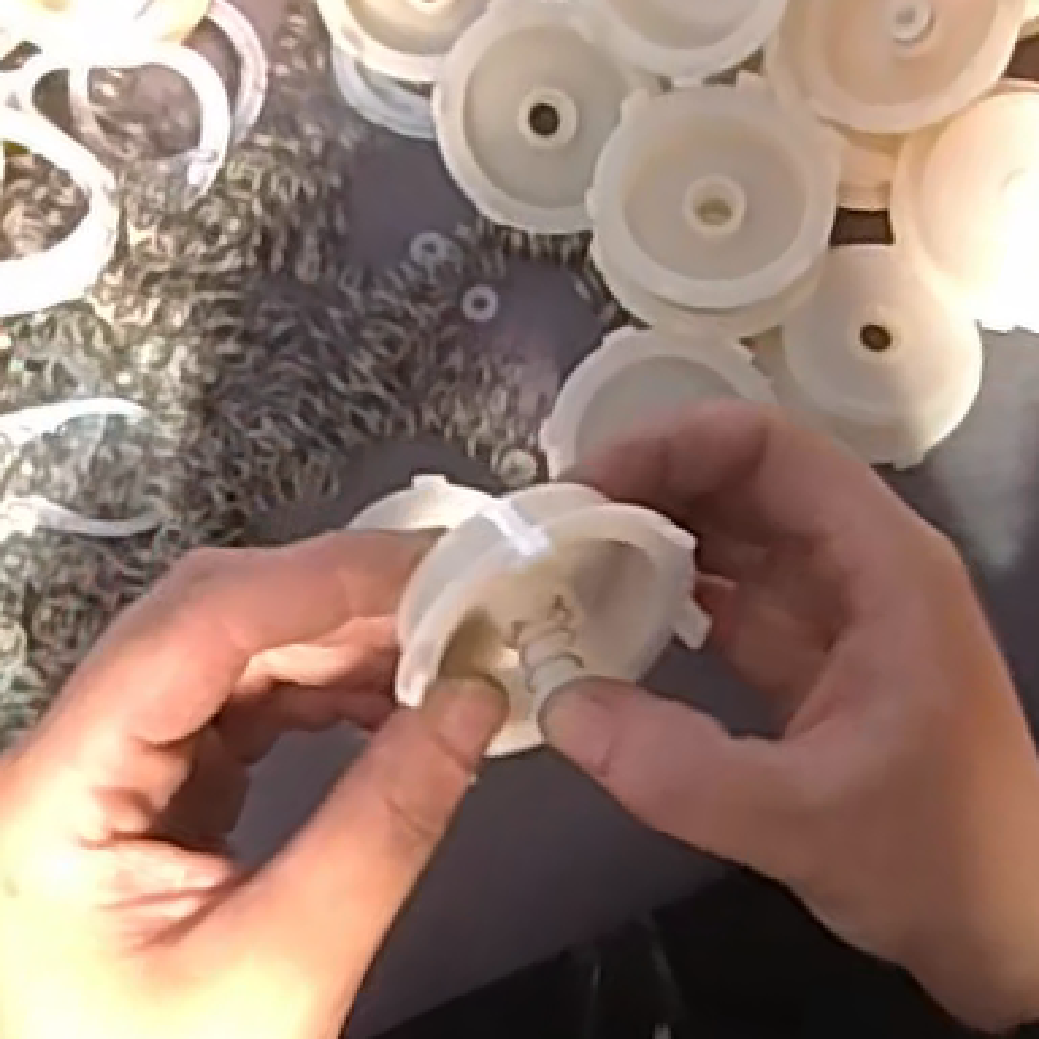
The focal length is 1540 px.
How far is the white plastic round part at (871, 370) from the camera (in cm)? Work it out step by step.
Opposite edges: (804, 301), (961, 423)
Physical span ≈ 4.7 cm
Apparent span = √((961 − 804)² + (423 − 301)²) = 199 px
Depth = focal length × physical span / apparent span = 1540 × 4.7 / 199 = 36.4 cm
